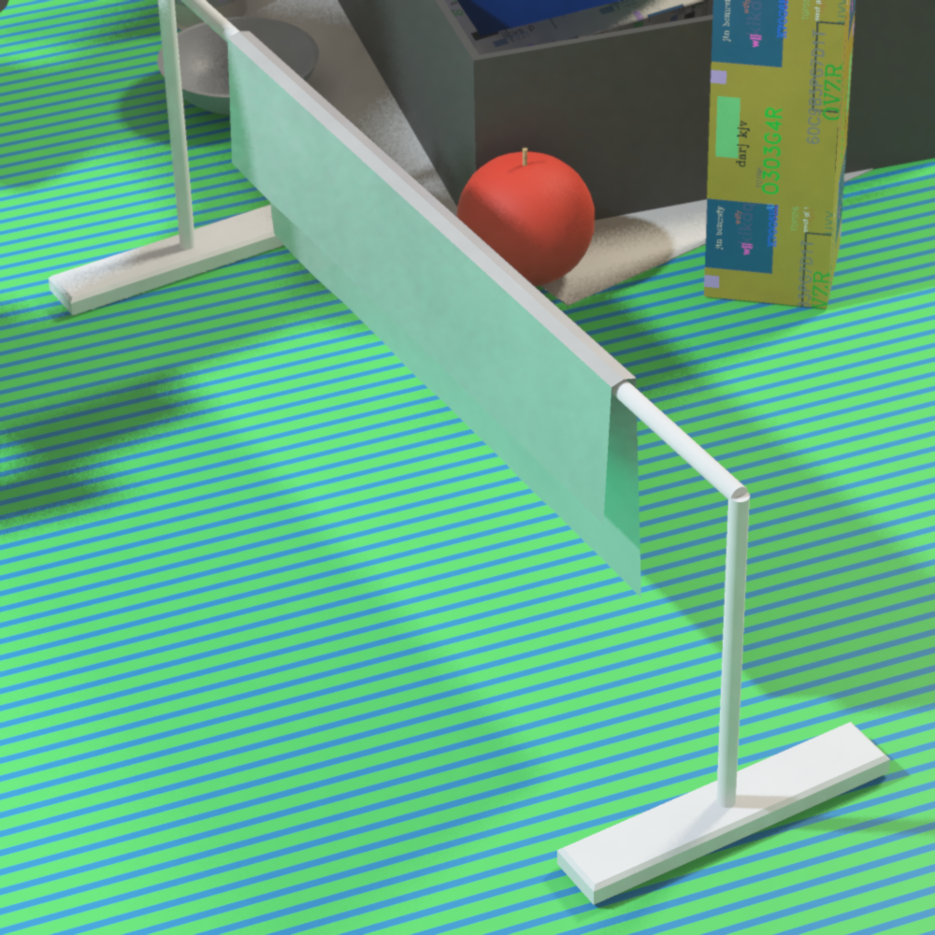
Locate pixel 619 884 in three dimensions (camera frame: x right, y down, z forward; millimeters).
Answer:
(66, 183, 1352)

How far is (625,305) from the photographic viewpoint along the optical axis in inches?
67.82

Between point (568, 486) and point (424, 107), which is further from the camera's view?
point (424, 107)

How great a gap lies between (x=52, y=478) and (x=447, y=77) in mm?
346

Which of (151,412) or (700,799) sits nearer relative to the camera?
(700,799)

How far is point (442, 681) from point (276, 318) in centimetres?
32.2

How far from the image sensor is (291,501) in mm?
1586

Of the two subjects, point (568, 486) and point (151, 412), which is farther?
point (151, 412)

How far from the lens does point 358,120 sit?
1.886 metres

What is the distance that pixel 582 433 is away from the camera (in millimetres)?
1372

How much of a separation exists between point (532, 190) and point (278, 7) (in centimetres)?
37.7

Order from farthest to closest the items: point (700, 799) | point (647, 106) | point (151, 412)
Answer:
point (647, 106)
point (151, 412)
point (700, 799)

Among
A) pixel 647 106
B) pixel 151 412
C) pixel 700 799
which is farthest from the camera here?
pixel 647 106

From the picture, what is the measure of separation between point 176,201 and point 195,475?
0.204 m

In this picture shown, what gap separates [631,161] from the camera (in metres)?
1.775

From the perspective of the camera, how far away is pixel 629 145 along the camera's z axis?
5.800 ft

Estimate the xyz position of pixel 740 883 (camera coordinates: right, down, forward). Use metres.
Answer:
(0.120, 0.183, 1.361)

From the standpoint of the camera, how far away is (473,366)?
4.752 ft

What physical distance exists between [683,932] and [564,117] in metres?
0.570

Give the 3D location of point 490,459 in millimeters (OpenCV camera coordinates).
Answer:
(12, -4, 1611)

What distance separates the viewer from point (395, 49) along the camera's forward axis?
1.876 m

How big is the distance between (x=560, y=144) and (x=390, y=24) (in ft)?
0.593

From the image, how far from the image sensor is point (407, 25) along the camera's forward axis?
1836 millimetres
